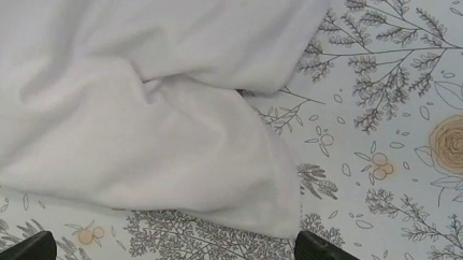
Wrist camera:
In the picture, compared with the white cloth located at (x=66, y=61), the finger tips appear lower.
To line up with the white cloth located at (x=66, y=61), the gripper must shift left.
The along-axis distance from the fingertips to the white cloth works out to 7.9in.
